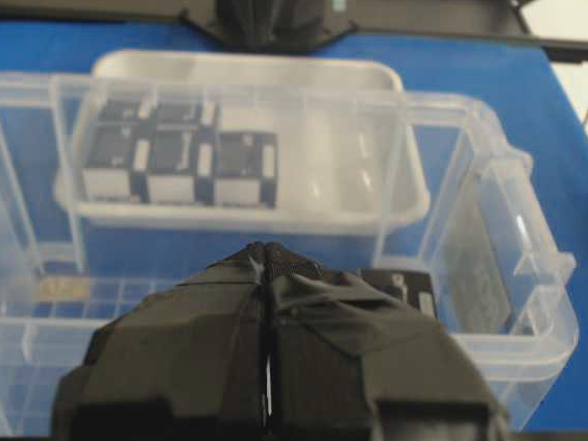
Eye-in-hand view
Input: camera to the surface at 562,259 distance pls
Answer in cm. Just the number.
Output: 32.5
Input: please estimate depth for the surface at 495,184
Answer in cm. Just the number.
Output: 37.0
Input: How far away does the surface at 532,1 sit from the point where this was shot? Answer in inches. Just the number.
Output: 37.3
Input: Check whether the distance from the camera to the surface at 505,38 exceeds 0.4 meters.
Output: Yes
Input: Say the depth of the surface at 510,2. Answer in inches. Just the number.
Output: 35.8
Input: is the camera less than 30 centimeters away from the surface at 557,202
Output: No
